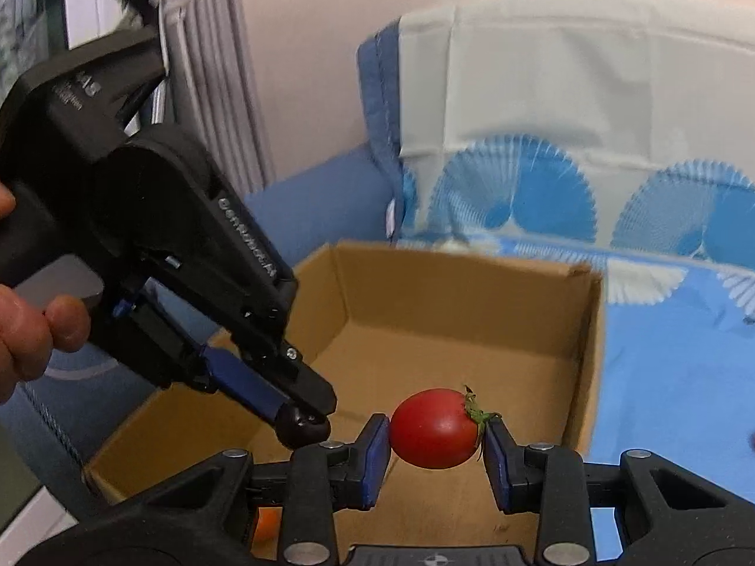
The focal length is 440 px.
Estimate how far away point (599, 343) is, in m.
0.29
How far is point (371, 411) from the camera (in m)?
0.39
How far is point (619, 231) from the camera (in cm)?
61.3
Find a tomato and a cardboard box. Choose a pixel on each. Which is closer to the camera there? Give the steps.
Tomato: at (434, 427), depth: about 12.7 cm
Cardboard box: at (391, 324), depth: about 48.7 cm
Comparison: 12.7 < 48.7
Answer: tomato
